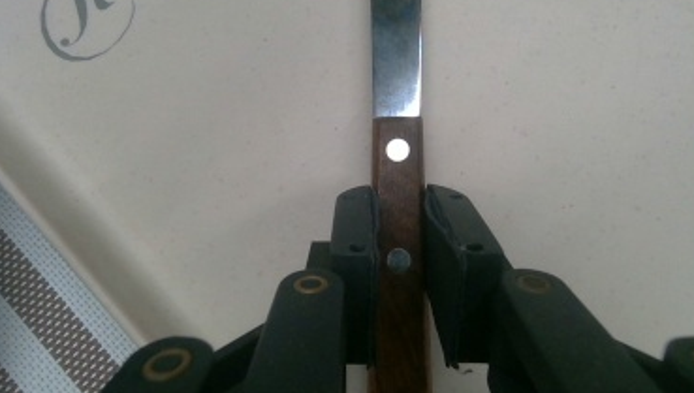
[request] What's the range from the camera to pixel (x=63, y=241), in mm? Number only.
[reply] 106
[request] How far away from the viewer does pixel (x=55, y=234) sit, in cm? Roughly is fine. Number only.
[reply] 11
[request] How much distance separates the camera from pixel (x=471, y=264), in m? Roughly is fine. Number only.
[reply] 0.07
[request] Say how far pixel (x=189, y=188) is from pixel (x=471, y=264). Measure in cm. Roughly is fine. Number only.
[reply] 8
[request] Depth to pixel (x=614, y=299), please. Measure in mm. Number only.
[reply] 108
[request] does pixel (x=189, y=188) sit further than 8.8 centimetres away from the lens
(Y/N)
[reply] Y.
